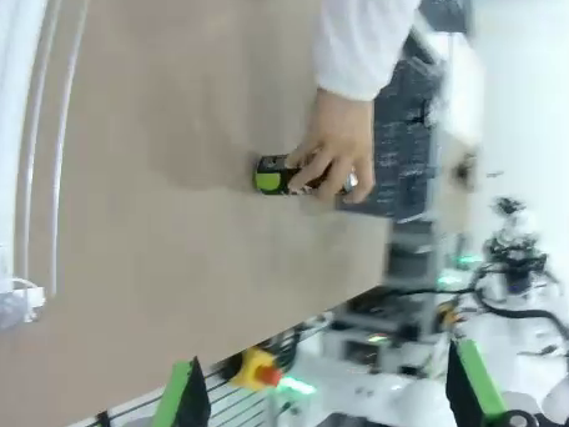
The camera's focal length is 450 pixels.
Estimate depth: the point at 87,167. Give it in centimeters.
approx. 39 cm

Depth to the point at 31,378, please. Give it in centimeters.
approx. 35 cm

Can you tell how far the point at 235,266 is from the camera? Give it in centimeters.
approx. 60 cm

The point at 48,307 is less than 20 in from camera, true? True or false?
true

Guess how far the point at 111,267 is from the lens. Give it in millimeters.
approx. 427 mm

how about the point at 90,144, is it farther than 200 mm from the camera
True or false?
true

